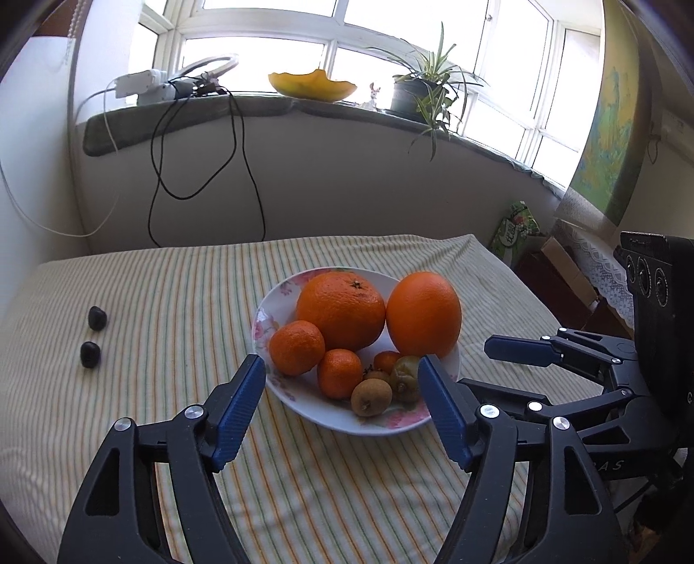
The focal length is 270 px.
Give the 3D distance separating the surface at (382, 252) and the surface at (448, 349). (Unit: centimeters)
21.1
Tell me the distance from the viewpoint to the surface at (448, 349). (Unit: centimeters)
19.6
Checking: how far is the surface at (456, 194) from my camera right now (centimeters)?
64.4
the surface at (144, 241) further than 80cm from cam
No.
